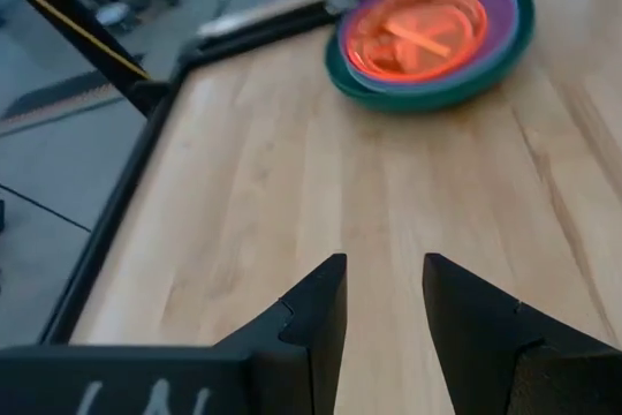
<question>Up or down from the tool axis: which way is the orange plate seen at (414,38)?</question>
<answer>up</answer>
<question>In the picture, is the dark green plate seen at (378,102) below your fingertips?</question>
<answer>no</answer>
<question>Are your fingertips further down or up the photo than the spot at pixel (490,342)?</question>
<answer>up</answer>
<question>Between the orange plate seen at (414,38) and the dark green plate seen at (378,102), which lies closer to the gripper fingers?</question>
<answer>the dark green plate</answer>
